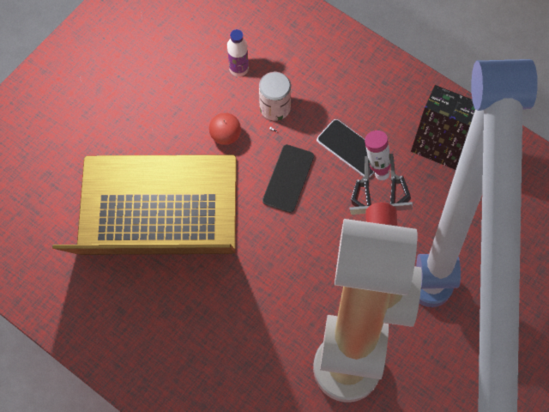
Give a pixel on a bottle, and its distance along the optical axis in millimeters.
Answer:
[238,53], 2132 millimeters

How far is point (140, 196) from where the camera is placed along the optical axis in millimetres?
2095

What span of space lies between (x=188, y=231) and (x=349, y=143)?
43.3 centimetres

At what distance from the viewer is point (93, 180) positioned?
211.1 cm

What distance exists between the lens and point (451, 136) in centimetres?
200.6

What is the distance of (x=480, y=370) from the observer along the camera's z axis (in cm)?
133.9

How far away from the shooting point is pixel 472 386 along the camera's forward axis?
6.369 ft

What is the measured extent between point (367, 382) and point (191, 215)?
0.544 metres

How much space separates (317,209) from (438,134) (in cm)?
32.2

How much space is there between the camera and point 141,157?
6.999ft

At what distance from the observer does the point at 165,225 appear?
6.784 feet

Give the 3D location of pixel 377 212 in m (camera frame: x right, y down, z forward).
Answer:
(0.195, 0.012, 1.722)

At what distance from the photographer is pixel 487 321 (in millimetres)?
1330

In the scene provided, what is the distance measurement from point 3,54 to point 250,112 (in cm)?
130.1

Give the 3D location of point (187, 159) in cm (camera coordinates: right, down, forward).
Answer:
(-20.3, -10.9, 213.1)

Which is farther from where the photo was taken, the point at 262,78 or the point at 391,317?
the point at 262,78

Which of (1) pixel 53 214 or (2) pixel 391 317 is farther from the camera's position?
(1) pixel 53 214

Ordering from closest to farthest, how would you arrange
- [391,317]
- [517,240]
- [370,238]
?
[517,240], [370,238], [391,317]
